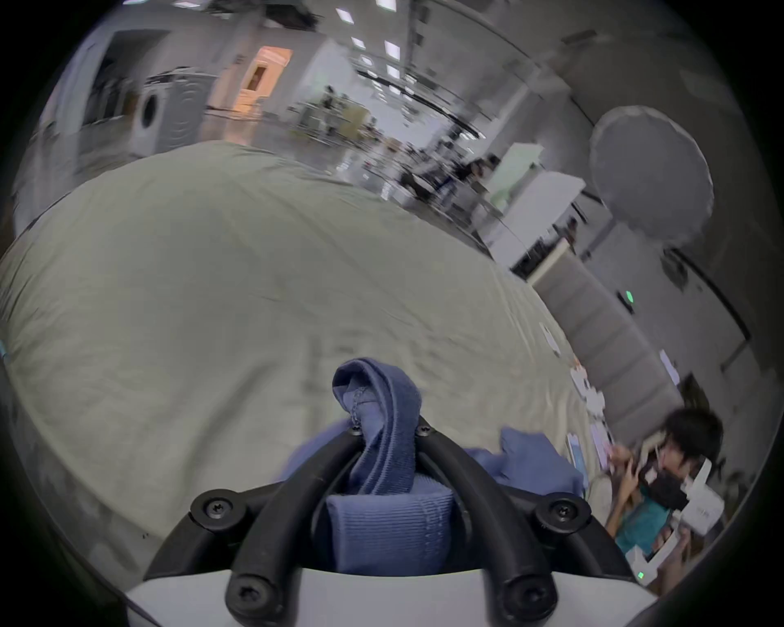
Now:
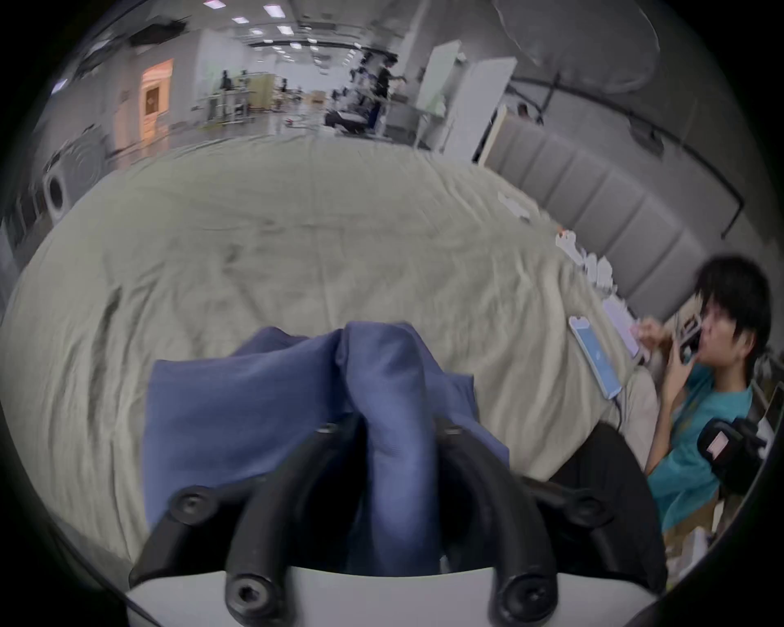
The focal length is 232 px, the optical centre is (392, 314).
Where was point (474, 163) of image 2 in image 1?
[523, 280]
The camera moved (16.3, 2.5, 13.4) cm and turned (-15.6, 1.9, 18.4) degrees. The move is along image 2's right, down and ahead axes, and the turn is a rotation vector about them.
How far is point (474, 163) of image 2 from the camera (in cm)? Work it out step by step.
Match in image 1: (523, 280)
Lens distortion: too large to triangulate
Depth by eye ≈ 92.6 cm
